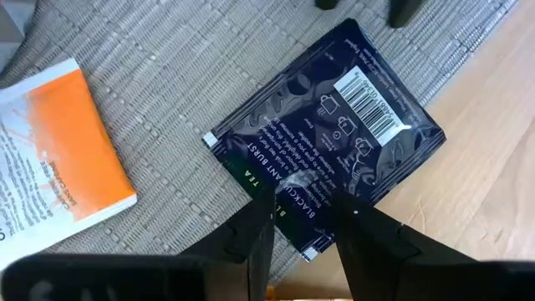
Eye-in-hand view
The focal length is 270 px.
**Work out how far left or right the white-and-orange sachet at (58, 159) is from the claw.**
Left: 8.7 centimetres.

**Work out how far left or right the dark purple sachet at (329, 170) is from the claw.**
Right: 1.2 centimetres.

